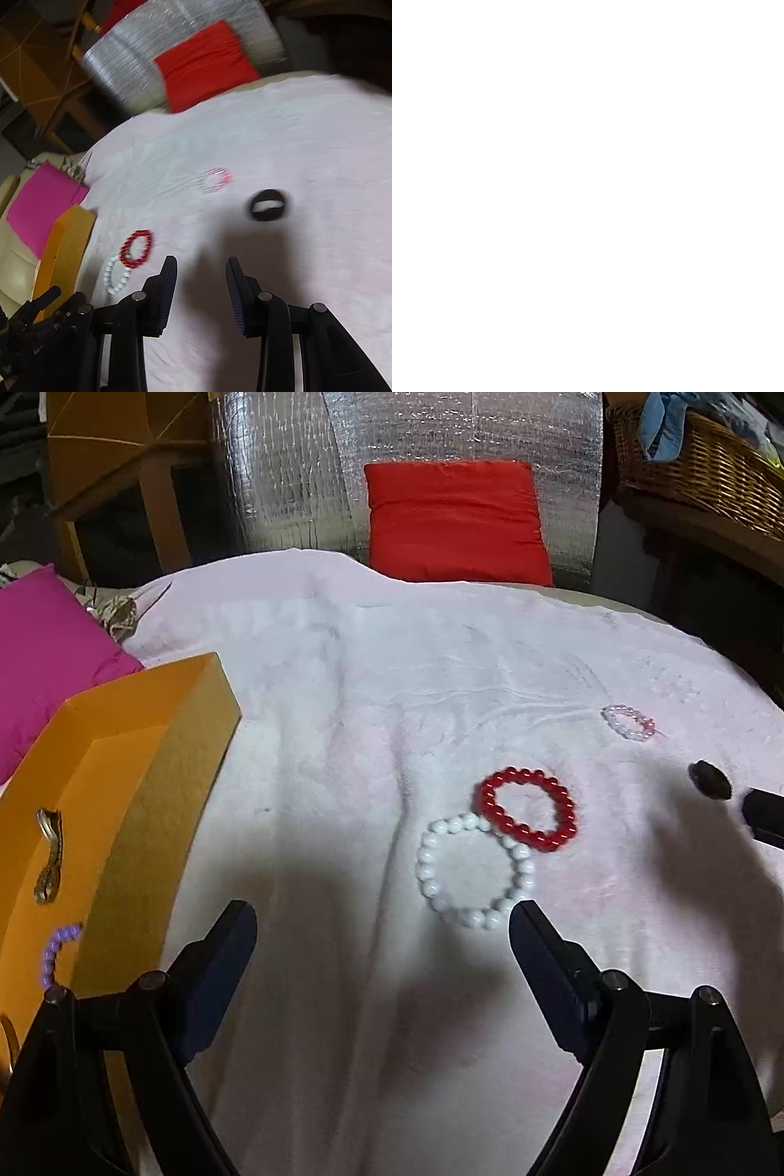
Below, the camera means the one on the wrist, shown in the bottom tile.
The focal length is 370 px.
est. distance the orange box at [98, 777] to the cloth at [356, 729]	243 mm.
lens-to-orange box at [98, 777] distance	260 mm.
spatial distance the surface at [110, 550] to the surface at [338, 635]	871 mm.
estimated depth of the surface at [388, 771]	236 mm.
